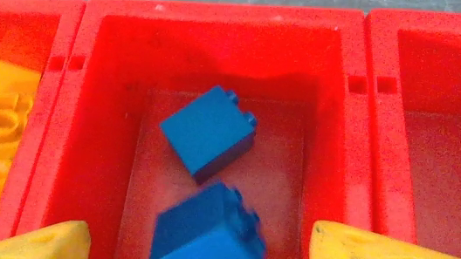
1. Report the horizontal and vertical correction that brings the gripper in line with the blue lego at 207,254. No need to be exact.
Right: 0 cm and down: 4 cm
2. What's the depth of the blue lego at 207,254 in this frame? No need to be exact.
14 cm
